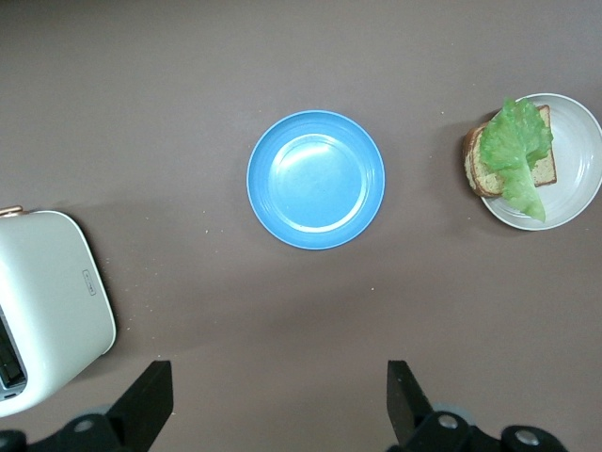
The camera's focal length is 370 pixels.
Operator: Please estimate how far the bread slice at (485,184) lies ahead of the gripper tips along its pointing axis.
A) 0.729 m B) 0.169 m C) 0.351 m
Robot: C)
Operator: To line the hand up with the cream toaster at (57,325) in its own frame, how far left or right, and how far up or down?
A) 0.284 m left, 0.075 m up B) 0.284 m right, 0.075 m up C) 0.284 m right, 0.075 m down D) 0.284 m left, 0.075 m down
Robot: D)
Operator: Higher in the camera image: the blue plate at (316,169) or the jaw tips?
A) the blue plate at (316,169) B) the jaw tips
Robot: A)
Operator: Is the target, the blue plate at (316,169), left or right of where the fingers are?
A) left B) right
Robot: B)
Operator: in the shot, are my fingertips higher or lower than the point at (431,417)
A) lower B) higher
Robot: B)
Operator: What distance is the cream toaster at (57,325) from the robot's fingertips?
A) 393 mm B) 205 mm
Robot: A)
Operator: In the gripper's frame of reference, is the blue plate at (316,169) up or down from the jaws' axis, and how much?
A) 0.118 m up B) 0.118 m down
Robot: A)
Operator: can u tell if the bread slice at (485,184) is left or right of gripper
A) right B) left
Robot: A)
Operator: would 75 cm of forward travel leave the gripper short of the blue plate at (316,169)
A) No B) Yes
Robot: A)
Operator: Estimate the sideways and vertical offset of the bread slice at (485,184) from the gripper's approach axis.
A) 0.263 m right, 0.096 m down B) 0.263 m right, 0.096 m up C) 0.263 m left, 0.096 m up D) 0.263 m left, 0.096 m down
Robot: B)
